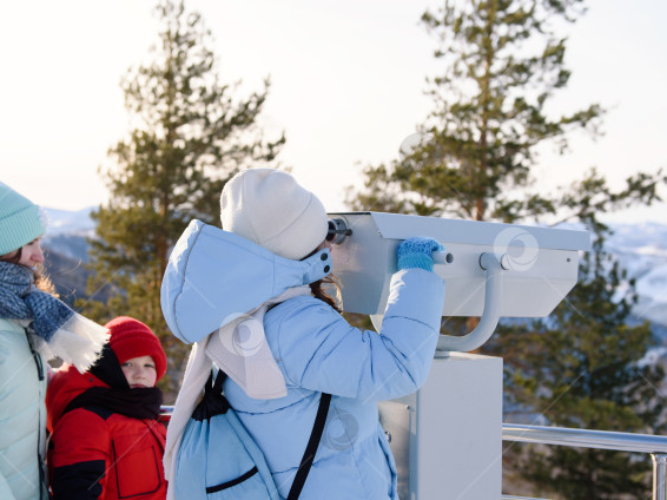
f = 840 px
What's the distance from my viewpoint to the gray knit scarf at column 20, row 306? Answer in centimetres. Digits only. 188.7
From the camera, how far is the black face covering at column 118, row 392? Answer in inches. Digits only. 84.4
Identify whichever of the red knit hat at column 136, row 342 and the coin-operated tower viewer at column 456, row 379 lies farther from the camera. red knit hat
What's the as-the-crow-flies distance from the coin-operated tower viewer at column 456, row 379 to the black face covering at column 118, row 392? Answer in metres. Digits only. 0.858
